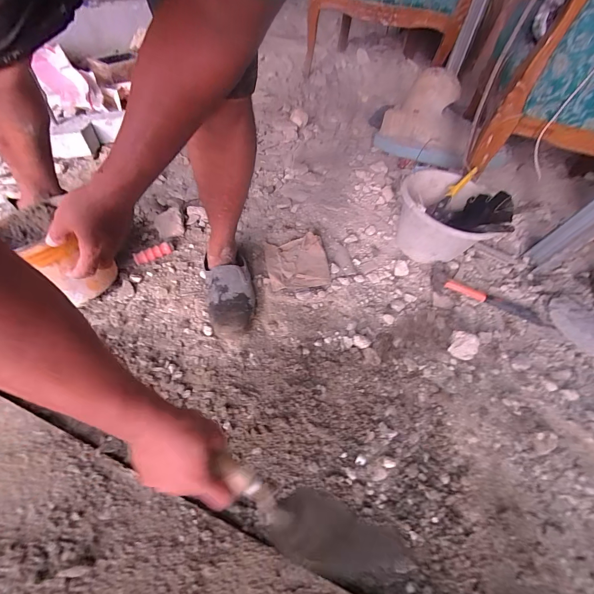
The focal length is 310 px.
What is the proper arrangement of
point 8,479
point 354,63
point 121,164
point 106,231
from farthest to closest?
point 354,63, point 8,479, point 106,231, point 121,164

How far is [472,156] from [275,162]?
62.0 centimetres

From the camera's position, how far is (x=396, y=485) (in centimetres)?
50.3

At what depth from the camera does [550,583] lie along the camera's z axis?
44.2 centimetres

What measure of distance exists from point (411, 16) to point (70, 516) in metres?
1.909

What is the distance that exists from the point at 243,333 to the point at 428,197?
0.624 m

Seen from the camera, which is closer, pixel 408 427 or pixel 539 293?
pixel 408 427

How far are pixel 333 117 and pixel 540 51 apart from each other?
85.6 centimetres

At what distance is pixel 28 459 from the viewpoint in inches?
18.41

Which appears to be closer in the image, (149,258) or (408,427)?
(408,427)

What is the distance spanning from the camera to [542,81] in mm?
634

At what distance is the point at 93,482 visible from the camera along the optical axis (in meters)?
0.454

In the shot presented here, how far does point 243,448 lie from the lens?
0.519m

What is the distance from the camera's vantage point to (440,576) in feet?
1.441

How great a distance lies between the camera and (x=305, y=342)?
66.1 centimetres

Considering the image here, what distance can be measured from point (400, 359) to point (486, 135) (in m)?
0.588

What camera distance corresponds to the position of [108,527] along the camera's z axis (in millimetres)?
423

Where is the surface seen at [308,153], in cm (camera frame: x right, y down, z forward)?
(4.3, -54.1, 116.3)

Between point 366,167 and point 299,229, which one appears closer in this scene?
point 299,229

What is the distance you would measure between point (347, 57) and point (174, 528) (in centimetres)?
213.6

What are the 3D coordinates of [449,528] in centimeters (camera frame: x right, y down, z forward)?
(23.2, 35.2, 47.1)

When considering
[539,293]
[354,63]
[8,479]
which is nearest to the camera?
[8,479]

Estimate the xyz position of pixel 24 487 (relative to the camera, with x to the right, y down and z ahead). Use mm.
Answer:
(-392, 274, 446)
